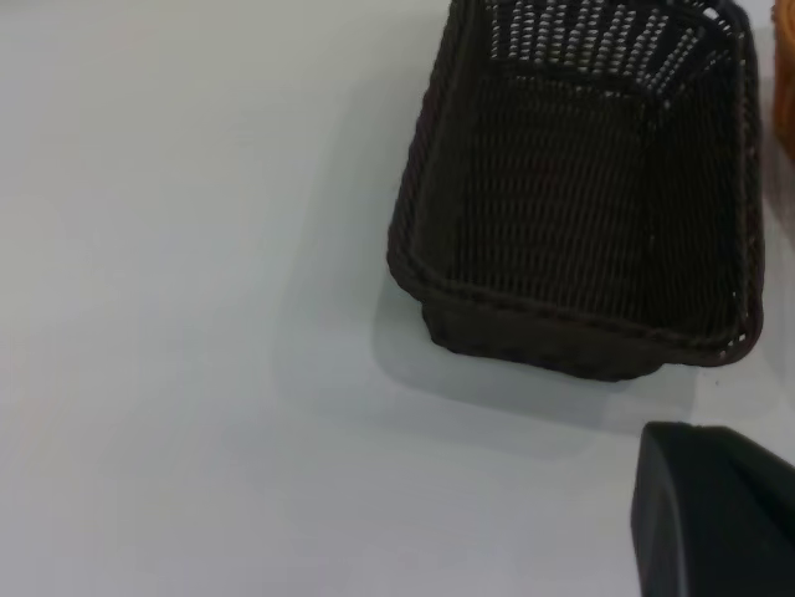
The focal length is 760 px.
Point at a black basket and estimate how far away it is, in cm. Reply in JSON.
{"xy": [584, 187], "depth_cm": 57.3}
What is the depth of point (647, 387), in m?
0.51
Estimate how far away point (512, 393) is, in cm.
50.1
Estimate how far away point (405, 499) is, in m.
0.46
